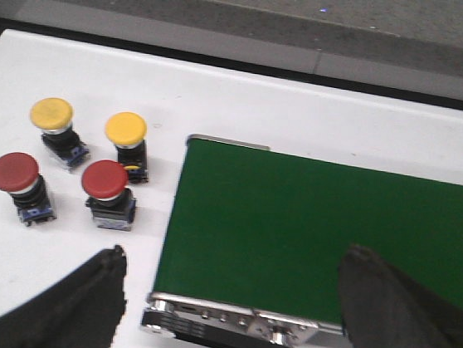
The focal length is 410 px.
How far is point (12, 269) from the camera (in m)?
0.376
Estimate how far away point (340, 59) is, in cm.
51.5
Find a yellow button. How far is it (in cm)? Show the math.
Location: (51, 114)
Edge pixels: (30, 114), (72, 114)
Size in the image = 72 − 30 = 42 px
Actual size ≈ 3.7 cm
Distance from the camera = focal length × actual size / size in the image = 410 × 3.7 / 42 = 36.1 cm
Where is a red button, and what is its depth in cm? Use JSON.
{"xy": [16, 170], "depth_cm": 34.6}
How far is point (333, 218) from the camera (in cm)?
35.7
